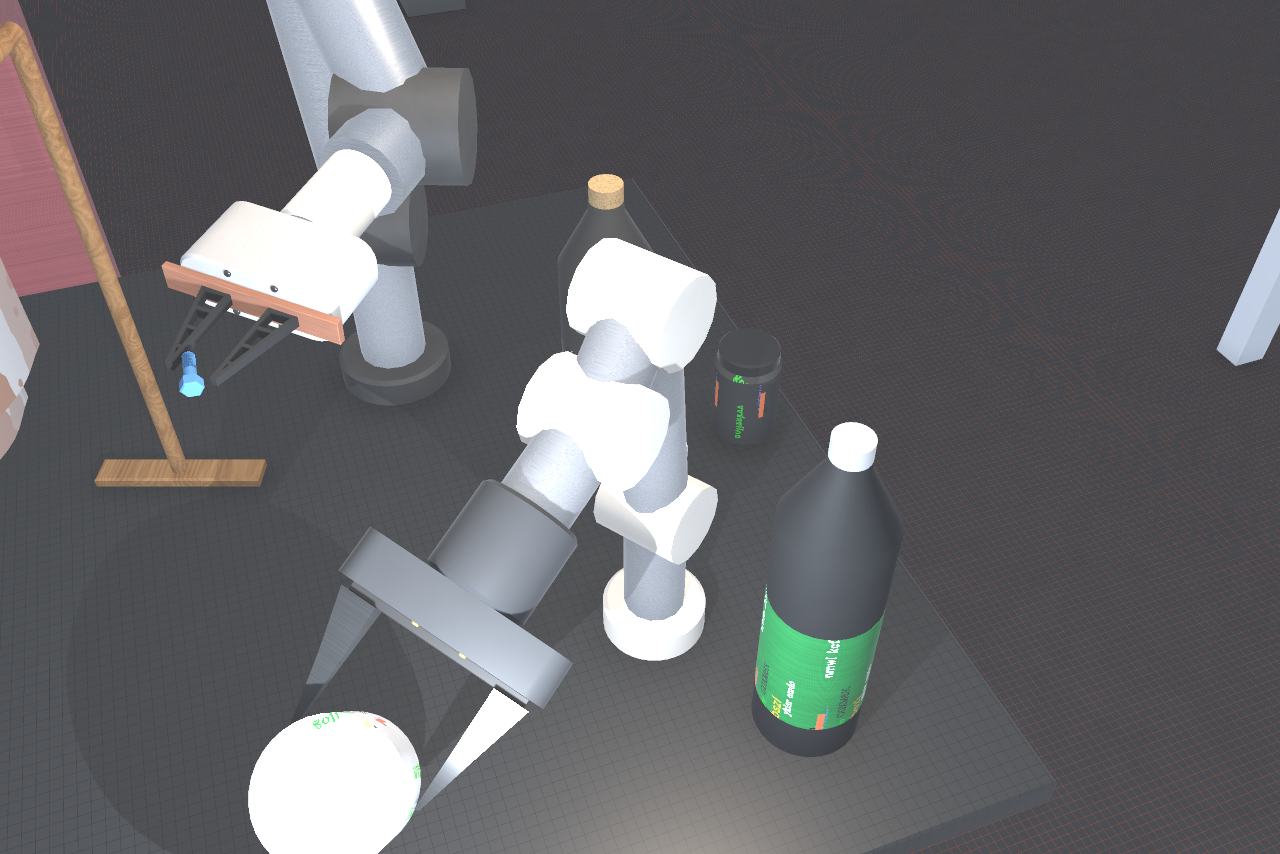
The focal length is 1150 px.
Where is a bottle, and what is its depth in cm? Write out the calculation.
Position in the image: (825, 598)
Edge pixels: (767, 577), (886, 601)
Size in pixels = sqrt((886 - 767)**2 + (601 - 577)**2) = 121 px
Real size ~ 8.3 cm
Depth = focal length * real size / size in pixels = 1150 * 8.3 / 121 = 78.9 cm
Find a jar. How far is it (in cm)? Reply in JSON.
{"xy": [334, 785], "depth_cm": 63.3}
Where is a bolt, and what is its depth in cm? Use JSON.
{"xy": [190, 377], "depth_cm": 69.5}
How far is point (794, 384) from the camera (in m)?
2.494
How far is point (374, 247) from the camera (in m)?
1.094
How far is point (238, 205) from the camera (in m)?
0.775
